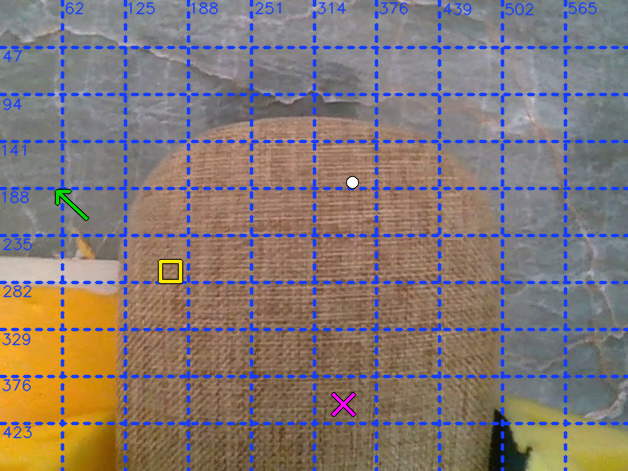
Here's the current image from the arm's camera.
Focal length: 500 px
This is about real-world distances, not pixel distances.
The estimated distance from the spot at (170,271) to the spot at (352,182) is 3 centimeters.
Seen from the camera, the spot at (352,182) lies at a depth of 7 centimeters.
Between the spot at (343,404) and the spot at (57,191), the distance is 7 centimeters.
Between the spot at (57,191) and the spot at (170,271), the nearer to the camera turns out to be the spot at (170,271).
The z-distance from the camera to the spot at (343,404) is 7 centimeters.
